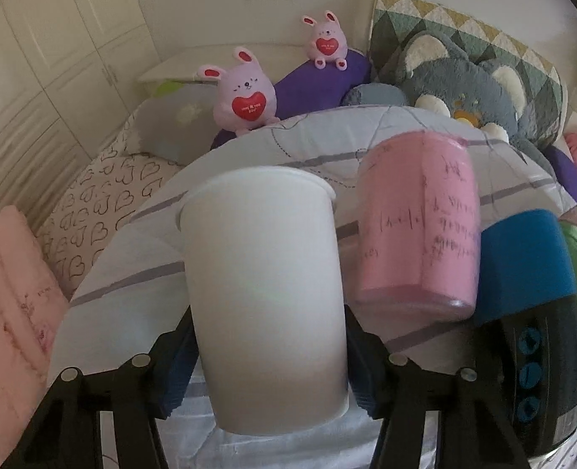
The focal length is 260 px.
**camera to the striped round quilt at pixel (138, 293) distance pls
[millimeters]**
136

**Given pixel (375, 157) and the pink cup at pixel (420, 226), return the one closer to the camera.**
pink cup at pixel (420, 226)

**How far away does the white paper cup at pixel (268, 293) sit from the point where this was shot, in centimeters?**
7.8

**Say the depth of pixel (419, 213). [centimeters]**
8.8

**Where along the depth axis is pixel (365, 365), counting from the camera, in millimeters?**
76

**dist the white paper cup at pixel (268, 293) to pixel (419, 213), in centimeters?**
6.1

